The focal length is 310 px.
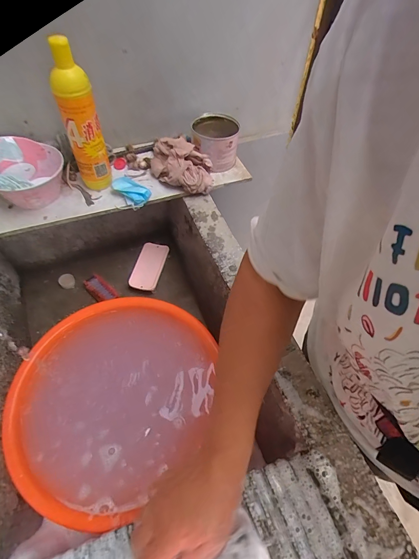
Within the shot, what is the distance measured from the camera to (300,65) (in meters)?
0.68

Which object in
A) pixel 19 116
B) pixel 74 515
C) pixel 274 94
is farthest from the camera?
pixel 274 94

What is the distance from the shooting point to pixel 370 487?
1.170 feet

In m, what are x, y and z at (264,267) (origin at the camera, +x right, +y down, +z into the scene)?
(0.053, -0.012, 0.294)

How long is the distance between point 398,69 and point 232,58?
61.3 centimetres

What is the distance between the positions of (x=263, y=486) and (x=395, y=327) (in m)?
0.30

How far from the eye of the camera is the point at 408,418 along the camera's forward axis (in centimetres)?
19.9

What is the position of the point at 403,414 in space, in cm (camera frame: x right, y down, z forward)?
(12.6, 8.7, 19.9)

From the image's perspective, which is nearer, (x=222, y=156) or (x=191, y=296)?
(x=222, y=156)

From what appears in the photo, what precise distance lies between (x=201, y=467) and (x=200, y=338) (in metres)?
0.28

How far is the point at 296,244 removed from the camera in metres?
0.26

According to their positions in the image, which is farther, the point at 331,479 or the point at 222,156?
the point at 222,156

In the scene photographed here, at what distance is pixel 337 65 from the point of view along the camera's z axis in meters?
0.17

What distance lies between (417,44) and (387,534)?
0.44 meters

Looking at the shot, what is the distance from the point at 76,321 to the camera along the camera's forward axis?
0.56m

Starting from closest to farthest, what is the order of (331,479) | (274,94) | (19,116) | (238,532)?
(238,532), (331,479), (19,116), (274,94)

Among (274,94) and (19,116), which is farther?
(274,94)

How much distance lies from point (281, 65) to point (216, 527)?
2.587ft

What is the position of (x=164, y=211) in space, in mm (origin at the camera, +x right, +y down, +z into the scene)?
(-111, -166, 750)

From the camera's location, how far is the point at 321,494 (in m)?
0.35

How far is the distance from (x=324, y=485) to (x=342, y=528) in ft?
0.13

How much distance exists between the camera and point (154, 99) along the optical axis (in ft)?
1.89

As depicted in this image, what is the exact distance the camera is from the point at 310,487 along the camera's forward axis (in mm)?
361
